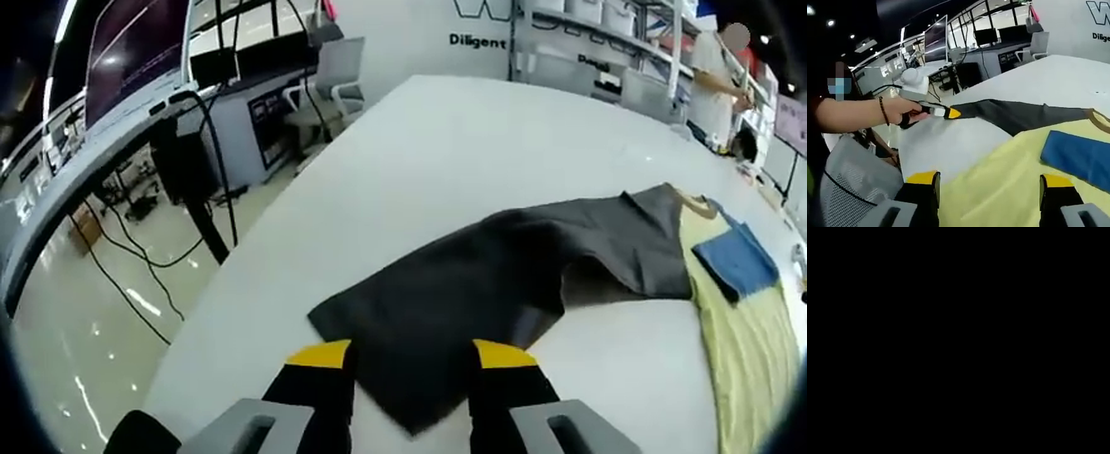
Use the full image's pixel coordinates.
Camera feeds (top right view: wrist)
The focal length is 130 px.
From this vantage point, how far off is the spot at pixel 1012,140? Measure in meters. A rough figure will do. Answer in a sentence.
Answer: The camera is 0.24 metres from the spot at pixel 1012,140.
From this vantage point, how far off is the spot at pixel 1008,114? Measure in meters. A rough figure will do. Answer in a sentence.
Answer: The camera is 0.33 metres from the spot at pixel 1008,114.
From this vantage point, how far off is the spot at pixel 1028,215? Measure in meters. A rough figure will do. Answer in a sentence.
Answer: The camera is 0.12 metres from the spot at pixel 1028,215.
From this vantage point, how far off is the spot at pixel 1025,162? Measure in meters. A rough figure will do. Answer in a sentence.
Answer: The camera is 0.20 metres from the spot at pixel 1025,162.
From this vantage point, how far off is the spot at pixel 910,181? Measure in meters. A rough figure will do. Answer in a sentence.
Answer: The camera is 0.09 metres from the spot at pixel 910,181.
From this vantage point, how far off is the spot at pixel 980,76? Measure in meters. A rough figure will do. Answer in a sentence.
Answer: The camera is 2.51 metres from the spot at pixel 980,76.
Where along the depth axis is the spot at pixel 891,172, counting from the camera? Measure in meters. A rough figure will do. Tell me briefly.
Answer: Roughly 0.27 metres from the viewpoint.
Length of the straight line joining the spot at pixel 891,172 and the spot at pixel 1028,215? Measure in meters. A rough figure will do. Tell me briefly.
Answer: Roughly 0.29 metres in a straight line.
